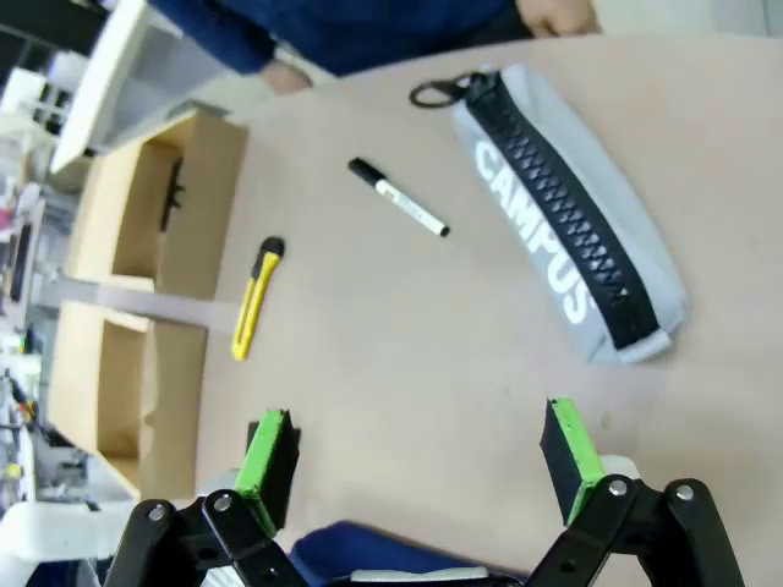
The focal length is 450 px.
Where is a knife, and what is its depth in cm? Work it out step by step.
Pixel: (256, 297)
Endpoints: (234, 356), (276, 237)
Size in the image = √((276 − 234)² + (356 − 237)²) = 126 px
True size ≈ 14.7 cm
Distance = focal length × true size / size in the image = 450 × 14.7 / 126 = 52.5 cm
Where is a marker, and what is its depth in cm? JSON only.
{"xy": [399, 197], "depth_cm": 39.6}
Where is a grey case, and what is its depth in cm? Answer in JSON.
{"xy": [569, 220], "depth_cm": 22.6}
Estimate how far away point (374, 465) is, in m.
0.379
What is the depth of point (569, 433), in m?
0.113
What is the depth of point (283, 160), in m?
0.515
